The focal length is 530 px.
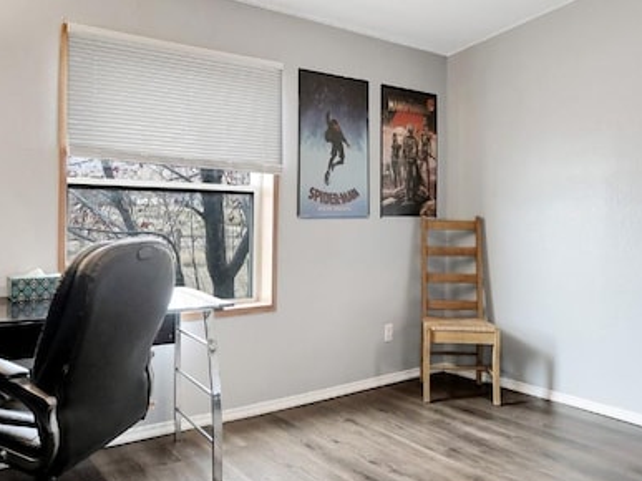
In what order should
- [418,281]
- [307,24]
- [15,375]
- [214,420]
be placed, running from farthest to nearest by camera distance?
[418,281], [307,24], [214,420], [15,375]

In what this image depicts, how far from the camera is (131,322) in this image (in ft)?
5.38

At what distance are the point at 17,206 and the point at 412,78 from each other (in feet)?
9.21

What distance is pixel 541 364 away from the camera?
3.66 metres

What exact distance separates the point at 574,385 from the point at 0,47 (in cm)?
372

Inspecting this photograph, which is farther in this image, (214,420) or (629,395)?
(629,395)

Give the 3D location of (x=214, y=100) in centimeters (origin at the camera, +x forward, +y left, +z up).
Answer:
(296, 61, 80)

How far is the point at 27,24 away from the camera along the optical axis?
240 centimetres

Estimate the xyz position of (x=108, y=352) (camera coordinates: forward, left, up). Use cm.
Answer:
(159, 64, -34)

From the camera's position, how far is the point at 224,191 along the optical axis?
3.15 meters

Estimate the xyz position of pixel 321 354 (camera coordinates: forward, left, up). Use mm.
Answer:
(3498, 9, -731)

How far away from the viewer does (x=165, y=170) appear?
2.92m

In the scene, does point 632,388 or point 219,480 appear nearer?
point 219,480

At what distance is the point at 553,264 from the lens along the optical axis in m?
3.58

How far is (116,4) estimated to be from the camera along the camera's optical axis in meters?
2.63

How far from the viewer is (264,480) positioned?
2.40m

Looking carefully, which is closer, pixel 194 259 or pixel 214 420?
pixel 214 420

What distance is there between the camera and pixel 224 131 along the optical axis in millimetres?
3004

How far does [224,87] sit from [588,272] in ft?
8.10

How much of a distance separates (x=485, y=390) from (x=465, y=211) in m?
1.29

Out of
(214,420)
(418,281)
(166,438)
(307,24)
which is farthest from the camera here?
(418,281)

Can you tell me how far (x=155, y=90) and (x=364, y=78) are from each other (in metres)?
1.52

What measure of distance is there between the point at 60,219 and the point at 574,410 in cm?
316
